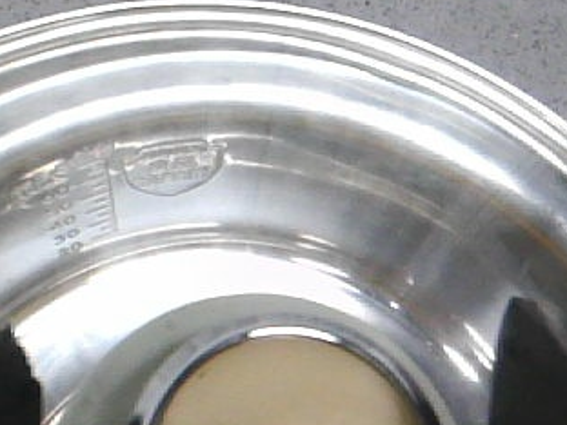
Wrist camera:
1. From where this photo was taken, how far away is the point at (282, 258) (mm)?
Roughly 266 mm.
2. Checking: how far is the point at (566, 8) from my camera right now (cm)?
Depth: 42.2 cm.
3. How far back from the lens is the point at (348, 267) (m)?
Estimated at 0.264 m.
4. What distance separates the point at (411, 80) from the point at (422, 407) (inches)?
Just about 4.4 in.
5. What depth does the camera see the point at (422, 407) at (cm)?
That's 12.6 cm.
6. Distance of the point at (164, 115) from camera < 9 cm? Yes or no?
No.
